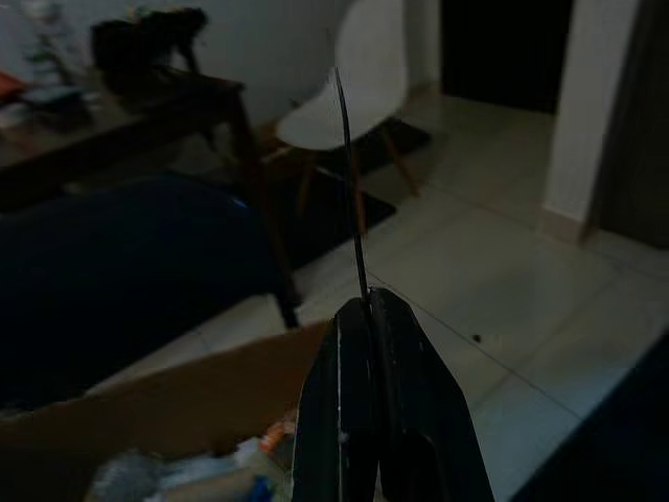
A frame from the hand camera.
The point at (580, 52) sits 109.6 cm from the camera.
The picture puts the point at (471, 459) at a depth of 6.6 cm.
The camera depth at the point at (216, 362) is 45.2 cm.
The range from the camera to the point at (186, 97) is 89.5 cm.
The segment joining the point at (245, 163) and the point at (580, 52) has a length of 91.0 cm.
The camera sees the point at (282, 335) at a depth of 45.8 cm.
